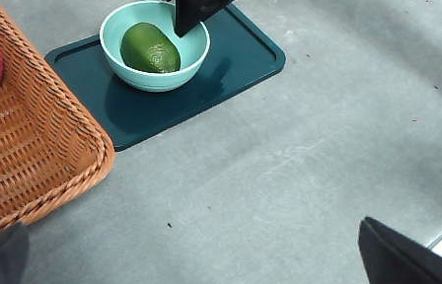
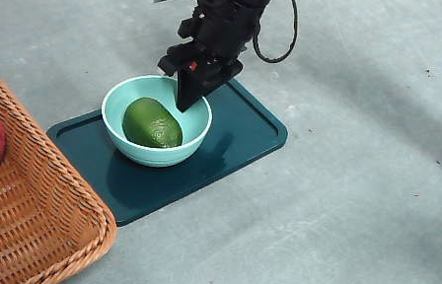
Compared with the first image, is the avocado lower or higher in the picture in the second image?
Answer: lower
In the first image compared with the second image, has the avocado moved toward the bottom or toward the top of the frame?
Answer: toward the top
